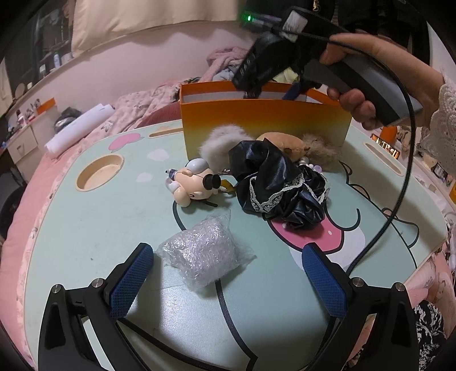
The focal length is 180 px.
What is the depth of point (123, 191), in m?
0.158
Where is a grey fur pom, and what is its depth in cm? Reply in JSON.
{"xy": [219, 141], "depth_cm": 15.5}
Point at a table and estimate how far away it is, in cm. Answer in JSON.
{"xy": [85, 228], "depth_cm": 11.8}
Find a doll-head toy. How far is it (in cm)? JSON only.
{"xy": [194, 183], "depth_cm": 12.9}
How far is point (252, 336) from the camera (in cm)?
7.6
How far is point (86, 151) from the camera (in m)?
0.213
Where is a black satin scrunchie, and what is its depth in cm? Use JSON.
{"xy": [276, 183], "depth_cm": 11.6}
